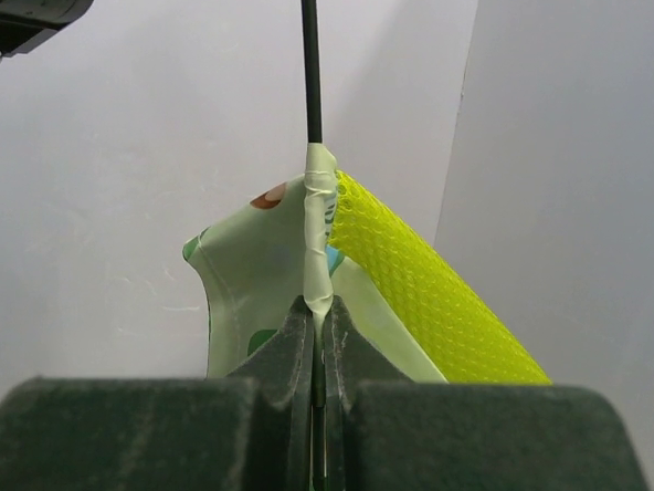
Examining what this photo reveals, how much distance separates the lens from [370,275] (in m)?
0.15

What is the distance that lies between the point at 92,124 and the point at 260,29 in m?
0.26

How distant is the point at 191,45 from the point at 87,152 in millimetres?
197

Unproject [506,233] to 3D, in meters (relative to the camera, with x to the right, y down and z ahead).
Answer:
(0.289, -0.018, 0.698)

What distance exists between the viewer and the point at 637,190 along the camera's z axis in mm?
521

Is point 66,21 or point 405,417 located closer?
point 405,417

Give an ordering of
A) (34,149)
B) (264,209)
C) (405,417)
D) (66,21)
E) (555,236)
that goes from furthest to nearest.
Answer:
(555,236), (34,149), (66,21), (264,209), (405,417)

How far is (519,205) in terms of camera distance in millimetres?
672

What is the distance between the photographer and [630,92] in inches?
20.57

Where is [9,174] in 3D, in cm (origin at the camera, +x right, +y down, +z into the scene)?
(-40.1, -9.0, 54.1)

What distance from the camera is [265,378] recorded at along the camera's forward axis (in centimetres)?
7.9

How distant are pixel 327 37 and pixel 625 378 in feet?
2.02

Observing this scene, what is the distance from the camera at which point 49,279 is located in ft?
1.98

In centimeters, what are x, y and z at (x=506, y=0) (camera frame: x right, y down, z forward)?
(27.9, -38.0, 67.1)

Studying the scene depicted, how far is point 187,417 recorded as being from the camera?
32 millimetres

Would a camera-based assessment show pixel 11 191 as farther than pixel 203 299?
No

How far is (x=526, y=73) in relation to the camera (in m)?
0.65

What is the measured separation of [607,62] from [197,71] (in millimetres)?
531

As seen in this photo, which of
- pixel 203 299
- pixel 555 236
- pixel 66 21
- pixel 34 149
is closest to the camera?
pixel 66 21

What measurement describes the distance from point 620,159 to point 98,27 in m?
0.66

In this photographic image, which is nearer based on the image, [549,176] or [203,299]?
[549,176]

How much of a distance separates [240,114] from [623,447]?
65.1 centimetres

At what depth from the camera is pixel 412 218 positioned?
82.0 centimetres
